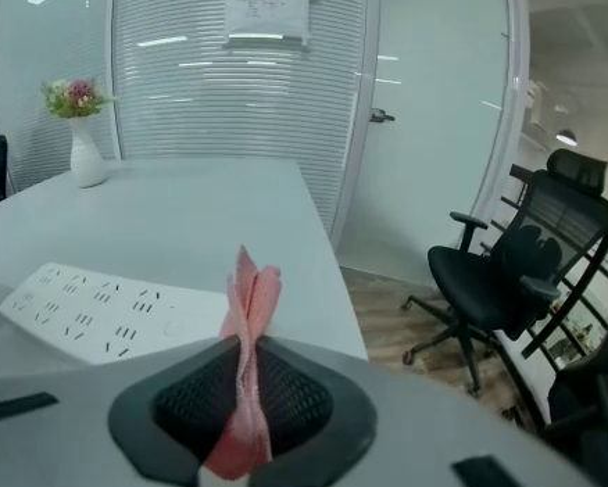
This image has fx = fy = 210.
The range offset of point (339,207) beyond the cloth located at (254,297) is 99.9 cm.
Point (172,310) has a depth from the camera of 14.0 cm.
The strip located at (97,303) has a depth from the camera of 11.9 cm.
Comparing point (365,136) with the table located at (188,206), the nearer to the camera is the table located at (188,206).
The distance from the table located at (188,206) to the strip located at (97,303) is 27.4 cm.
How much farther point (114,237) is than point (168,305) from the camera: 9.2 cm.
